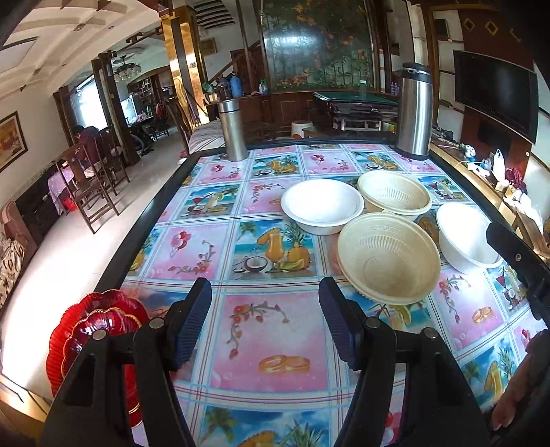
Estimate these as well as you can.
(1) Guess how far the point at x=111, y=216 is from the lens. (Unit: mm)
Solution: 2043 mm
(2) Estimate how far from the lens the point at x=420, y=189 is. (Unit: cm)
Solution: 31.6 cm
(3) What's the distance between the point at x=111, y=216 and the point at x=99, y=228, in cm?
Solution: 22.1 cm
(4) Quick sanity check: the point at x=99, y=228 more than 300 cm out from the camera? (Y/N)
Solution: N
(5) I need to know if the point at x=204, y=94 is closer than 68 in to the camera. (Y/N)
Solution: N
